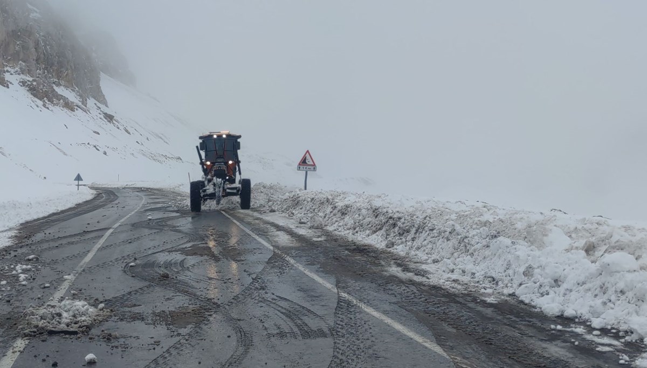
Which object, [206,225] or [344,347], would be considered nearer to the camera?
[344,347]

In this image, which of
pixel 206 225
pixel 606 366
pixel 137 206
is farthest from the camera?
pixel 137 206

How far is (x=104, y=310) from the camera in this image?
203 inches

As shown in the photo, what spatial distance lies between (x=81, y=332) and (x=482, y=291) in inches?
199

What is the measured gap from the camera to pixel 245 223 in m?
13.5

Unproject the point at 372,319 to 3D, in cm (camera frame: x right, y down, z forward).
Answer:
(56, 154, 497)

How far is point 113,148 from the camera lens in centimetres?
7206

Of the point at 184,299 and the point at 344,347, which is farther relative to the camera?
the point at 184,299

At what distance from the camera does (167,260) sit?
797cm

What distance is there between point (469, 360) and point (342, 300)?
2008 mm

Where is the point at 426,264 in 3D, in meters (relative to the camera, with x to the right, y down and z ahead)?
(1.87, 1.47, 7.94)

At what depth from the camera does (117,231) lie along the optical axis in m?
11.6

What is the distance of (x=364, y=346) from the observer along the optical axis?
4.23m

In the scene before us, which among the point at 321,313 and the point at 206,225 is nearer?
the point at 321,313

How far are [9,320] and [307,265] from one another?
4.27 m

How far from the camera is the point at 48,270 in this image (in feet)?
23.6

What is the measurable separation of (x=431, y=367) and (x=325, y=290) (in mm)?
2496

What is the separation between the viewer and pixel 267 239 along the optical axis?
413 inches

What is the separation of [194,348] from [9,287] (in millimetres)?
3747

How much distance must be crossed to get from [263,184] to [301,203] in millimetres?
9412

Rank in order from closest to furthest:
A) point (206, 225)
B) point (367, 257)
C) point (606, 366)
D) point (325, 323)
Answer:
point (606, 366) < point (325, 323) < point (367, 257) < point (206, 225)

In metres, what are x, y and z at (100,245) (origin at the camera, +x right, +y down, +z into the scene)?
(-4.88, 1.35, 9.56)

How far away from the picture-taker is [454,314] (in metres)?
5.23
